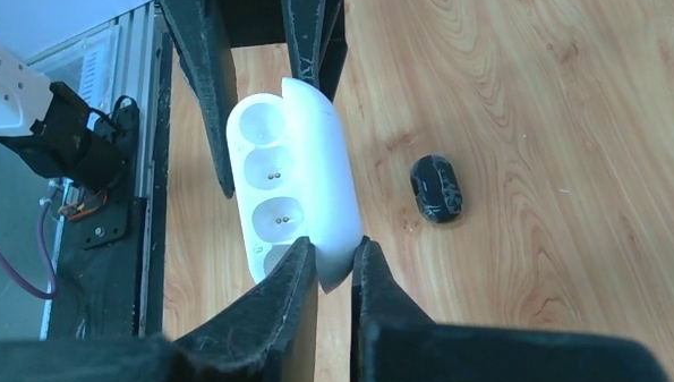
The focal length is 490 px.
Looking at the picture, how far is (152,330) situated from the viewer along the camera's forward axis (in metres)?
0.512

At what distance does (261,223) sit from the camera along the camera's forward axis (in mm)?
153

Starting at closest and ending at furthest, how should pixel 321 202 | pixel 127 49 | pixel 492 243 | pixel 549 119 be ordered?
pixel 321 202
pixel 492 243
pixel 549 119
pixel 127 49

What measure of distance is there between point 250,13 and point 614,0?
16.76 inches

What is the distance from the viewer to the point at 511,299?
388 millimetres

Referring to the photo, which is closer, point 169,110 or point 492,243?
point 492,243

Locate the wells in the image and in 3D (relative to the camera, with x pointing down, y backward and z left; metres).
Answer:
[265,176], at (-0.005, -0.154, 0.022)

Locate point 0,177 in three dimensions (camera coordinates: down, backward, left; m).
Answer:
(-0.020, -0.724, 0.496)

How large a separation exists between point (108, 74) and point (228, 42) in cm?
62.3

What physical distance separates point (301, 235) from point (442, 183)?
294mm

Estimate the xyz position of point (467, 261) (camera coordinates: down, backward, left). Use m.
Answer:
(0.060, -0.415, -0.112)

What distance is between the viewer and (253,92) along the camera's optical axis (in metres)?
0.601

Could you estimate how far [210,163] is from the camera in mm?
577

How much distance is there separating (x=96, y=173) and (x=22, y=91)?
0.135 meters

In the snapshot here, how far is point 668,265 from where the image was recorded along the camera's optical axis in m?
0.355

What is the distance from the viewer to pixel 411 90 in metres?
0.513

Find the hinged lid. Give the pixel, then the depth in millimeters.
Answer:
(330, 168), 142 millimeters

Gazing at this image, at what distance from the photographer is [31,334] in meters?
0.563

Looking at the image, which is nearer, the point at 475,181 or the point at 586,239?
the point at 586,239
